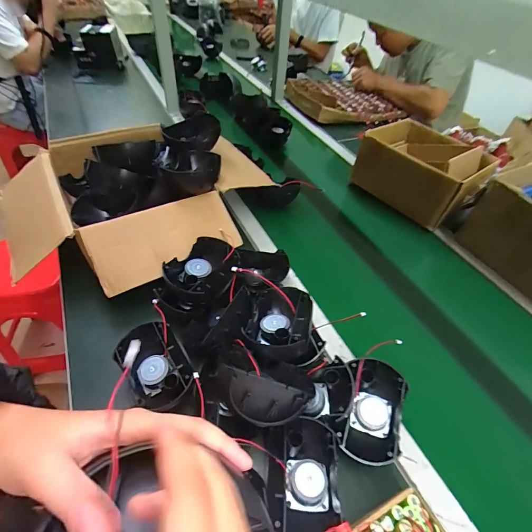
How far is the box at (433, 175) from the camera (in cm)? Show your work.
Endpoints: (366, 132), (470, 195)
Real span ≈ 33.9 cm
Span in pixels = √((470 − 366)² + (195 − 132)²) = 122 px
Focal length ≈ 320 px
Depth = focal length × real span ÷ span in pixels = 320 × 33.9 ÷ 122 = 88.9 cm
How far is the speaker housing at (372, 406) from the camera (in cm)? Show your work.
Endpoints: (378, 359), (364, 464)
Real span ≈ 15.3 cm
Span in pixels = √((378 − 364)² + (464 − 359)²) = 106 px
Depth = focal length × real span ÷ span in pixels = 320 × 15.3 ÷ 106 = 46.2 cm
